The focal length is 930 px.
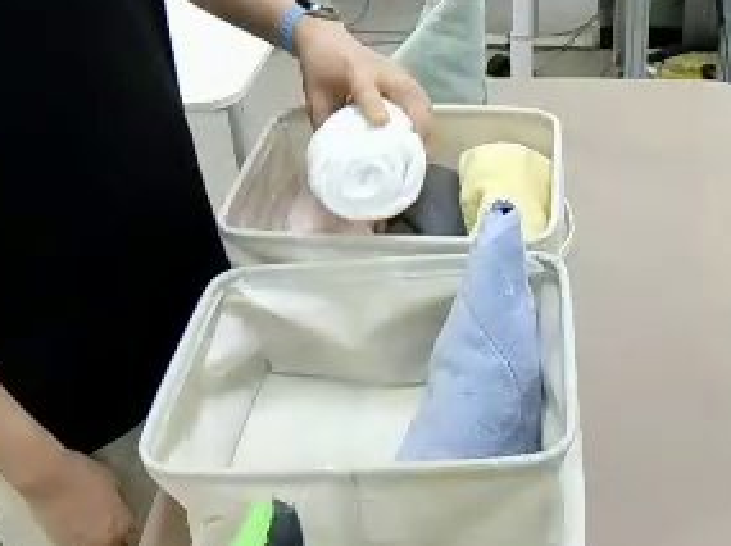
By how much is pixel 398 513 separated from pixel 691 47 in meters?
2.910

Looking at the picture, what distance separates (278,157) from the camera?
0.889m

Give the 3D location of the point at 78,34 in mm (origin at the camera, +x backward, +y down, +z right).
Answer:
(-665, -176, -221)

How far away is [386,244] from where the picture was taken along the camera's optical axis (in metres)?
0.724

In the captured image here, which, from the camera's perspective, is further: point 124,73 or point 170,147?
point 170,147

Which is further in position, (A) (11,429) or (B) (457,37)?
(B) (457,37)

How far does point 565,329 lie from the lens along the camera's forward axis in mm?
618

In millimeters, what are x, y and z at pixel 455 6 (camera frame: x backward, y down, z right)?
(-996, -295, 93)

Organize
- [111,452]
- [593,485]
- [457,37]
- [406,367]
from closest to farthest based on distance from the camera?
[593,485] < [406,367] < [111,452] < [457,37]

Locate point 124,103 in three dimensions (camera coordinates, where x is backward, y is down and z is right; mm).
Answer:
(-727, -134, -197)

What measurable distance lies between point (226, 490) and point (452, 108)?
0.462m

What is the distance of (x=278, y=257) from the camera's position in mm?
744

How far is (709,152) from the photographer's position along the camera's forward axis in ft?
3.397

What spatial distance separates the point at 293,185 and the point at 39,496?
38.2 centimetres

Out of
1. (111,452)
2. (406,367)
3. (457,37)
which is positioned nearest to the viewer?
(406,367)

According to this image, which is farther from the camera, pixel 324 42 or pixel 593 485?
pixel 324 42

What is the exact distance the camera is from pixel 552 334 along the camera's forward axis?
2.140ft

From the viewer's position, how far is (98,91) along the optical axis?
69.8cm

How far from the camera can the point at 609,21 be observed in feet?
11.491

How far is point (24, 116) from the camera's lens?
648 millimetres

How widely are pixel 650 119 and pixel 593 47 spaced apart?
102.21 inches

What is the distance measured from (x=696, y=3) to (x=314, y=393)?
8.983 ft

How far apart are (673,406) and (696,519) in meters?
0.117
